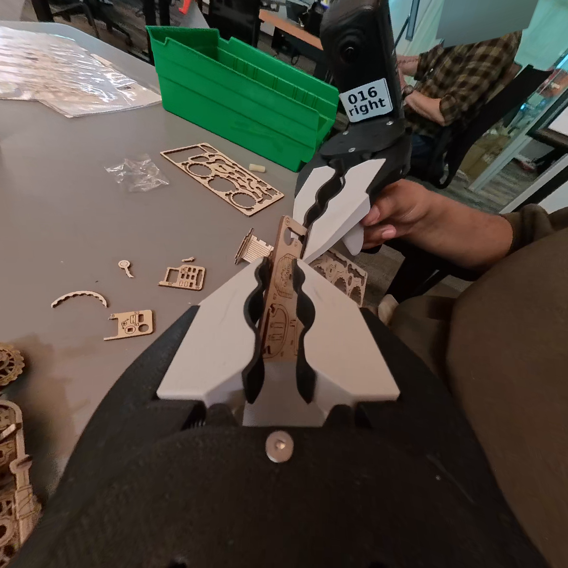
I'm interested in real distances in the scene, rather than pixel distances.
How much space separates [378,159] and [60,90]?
487 mm

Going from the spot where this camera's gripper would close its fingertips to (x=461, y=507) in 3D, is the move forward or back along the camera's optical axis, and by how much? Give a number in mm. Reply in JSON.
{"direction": "back", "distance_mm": 110}

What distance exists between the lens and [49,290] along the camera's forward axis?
0.19 metres

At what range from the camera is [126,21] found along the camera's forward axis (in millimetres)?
2783

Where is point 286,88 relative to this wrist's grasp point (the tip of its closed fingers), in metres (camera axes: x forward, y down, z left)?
(0.350, -0.398, -0.005)

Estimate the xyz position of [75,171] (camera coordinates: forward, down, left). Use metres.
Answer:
(0.273, -0.129, 0.239)

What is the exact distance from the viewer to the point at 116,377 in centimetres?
16.8

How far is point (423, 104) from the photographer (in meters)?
1.28

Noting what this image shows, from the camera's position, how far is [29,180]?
24.6 cm

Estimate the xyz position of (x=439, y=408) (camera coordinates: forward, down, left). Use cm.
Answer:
(6.1, 3.2, -4.0)

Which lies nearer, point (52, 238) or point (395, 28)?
point (52, 238)

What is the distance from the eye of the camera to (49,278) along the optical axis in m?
0.19

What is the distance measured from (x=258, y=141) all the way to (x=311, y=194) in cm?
29.1

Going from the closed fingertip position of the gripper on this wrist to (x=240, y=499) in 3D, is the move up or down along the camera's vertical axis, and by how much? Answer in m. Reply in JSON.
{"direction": "down", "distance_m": 0.053}

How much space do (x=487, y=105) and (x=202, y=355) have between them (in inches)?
78.78

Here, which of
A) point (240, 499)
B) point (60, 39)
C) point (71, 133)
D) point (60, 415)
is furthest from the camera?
point (60, 39)

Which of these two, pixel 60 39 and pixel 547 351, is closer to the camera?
pixel 547 351

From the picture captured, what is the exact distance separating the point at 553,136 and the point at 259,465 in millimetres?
816

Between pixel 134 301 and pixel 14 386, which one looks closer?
pixel 14 386

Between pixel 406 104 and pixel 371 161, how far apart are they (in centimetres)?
170.2

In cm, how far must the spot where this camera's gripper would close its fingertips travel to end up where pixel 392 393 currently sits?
10.3

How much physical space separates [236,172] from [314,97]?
0.29 m

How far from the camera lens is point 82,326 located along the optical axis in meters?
0.18

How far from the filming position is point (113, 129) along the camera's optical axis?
34.4cm

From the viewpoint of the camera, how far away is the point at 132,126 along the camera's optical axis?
36.3 cm

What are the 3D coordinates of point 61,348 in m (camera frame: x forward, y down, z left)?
(0.168, 0.046, 0.157)

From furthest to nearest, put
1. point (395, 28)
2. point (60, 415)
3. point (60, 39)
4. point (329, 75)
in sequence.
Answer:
point (395, 28), point (329, 75), point (60, 39), point (60, 415)
